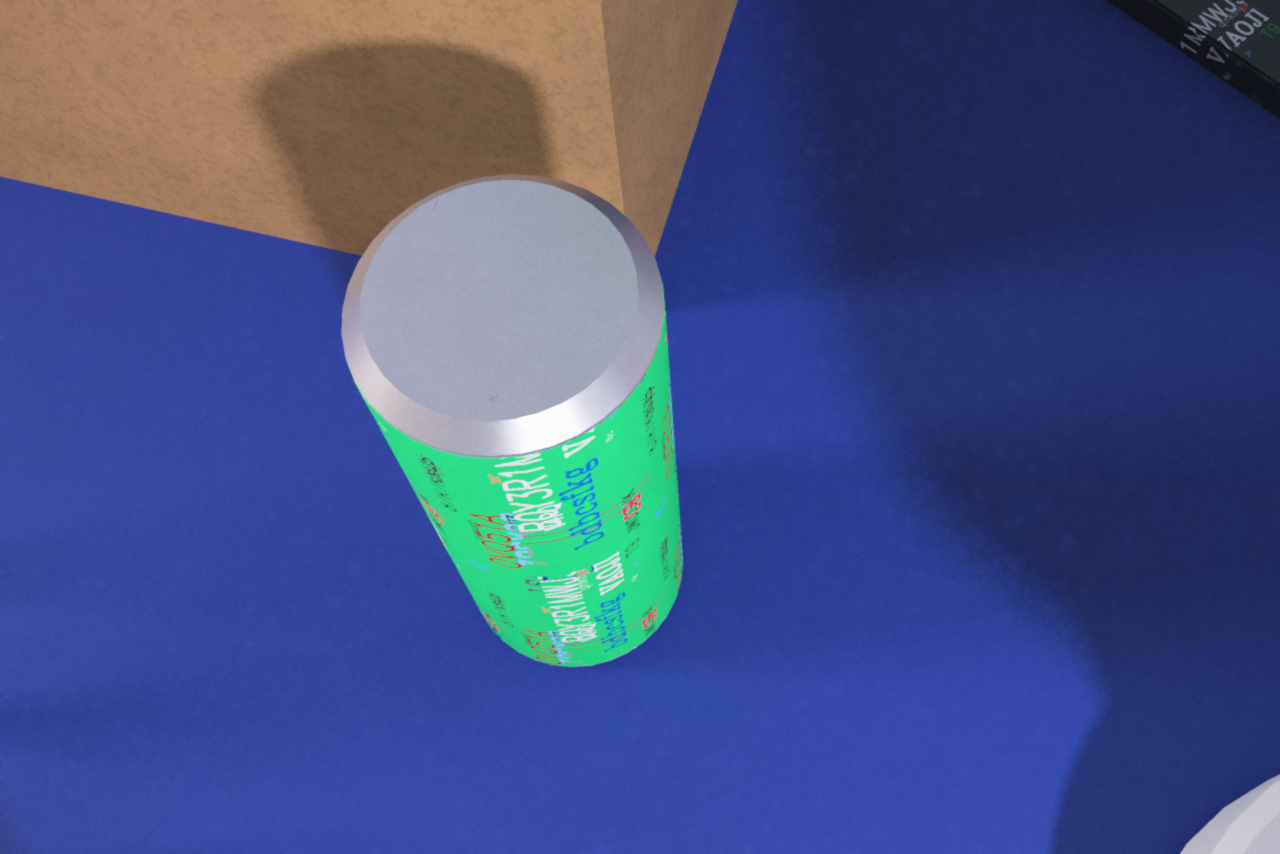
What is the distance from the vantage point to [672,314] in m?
0.361

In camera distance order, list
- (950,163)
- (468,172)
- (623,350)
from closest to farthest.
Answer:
(623,350), (468,172), (950,163)

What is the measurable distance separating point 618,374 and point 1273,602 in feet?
0.658

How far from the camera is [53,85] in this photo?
1.107ft

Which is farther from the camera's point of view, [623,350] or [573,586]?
[573,586]

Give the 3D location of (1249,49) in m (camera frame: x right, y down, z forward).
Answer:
(0.176, -0.109, 0.376)

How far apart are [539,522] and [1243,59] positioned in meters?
0.270

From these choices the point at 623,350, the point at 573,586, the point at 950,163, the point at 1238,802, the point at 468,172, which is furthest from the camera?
the point at 950,163

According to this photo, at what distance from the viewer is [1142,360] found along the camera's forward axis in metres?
0.347

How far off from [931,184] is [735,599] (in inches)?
5.38

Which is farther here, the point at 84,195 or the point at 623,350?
the point at 84,195

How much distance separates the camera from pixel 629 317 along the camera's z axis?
0.678 ft

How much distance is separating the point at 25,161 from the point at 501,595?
217 millimetres

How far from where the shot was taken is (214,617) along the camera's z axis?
1.084ft

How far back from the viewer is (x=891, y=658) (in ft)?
1.039

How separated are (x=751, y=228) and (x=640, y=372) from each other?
17.5 centimetres

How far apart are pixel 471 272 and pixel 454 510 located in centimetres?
4.4

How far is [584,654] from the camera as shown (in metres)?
0.306

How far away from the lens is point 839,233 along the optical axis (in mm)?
369

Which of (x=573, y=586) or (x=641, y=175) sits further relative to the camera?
(x=641, y=175)

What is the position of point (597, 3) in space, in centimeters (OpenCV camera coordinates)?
(-0.8, -8.2, 25.3)

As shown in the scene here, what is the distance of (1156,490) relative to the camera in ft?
1.087

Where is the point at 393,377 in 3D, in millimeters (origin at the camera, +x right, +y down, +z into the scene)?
(-39, -8, 204)
